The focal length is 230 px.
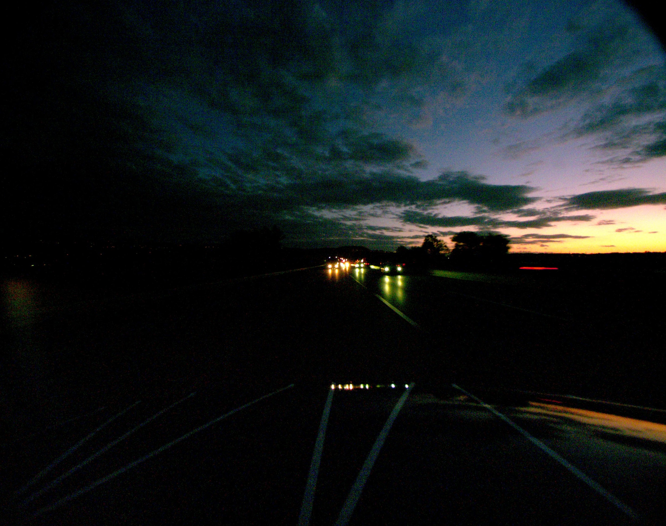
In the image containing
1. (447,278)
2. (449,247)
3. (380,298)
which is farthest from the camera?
(449,247)

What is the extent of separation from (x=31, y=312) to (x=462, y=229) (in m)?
67.0

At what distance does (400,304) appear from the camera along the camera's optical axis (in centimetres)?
904

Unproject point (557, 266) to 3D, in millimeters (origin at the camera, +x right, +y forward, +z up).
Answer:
(18945, 19890, -92)

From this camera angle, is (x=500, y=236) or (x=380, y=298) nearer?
(x=380, y=298)

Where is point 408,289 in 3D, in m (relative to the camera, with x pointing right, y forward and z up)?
(4.29, 13.58, -1.39)

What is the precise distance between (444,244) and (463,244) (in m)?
15.5

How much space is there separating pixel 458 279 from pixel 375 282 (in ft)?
21.5

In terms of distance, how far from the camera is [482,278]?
51.8 feet

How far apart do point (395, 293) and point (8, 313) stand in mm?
12160

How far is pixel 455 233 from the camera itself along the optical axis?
59.6 meters

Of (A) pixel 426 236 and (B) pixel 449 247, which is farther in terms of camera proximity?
(A) pixel 426 236

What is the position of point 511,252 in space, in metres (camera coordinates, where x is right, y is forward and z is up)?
(35.34, 46.54, 2.70)

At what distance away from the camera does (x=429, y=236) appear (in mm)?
77576

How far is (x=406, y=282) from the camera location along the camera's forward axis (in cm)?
1833

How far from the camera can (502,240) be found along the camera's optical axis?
4597cm

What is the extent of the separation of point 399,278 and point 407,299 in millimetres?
11907

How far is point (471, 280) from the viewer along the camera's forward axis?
55.3ft

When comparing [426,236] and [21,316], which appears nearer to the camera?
[21,316]

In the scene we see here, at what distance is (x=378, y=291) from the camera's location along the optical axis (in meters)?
12.8

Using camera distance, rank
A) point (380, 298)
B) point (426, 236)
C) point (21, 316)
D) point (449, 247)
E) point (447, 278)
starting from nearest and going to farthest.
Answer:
point (21, 316), point (380, 298), point (447, 278), point (449, 247), point (426, 236)

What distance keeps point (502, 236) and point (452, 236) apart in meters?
14.2

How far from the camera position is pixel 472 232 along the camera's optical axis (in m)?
56.7
